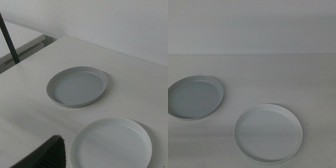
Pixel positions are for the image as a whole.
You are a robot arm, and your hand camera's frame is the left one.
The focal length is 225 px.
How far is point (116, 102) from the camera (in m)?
0.639
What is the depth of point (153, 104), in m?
0.623
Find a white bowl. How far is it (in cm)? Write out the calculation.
Location: (110, 148)
Endpoints: (70, 148), (152, 148)
Span in the image = 152 - 70 = 82 px
Physical span ≈ 18.6 cm
Distance from the camera = focal length · physical span / span in the image = 225 · 18.6 / 82 = 51.0 cm
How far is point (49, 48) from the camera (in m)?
0.908
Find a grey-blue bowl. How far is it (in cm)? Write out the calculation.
Location: (77, 86)
Endpoints: (46, 87), (106, 87)
Span in the image = 106 - 46 = 60 px
Physical span ≈ 18.5 cm
Distance from the camera = focal length · physical span / span in the image = 225 · 18.5 / 60 = 69.4 cm
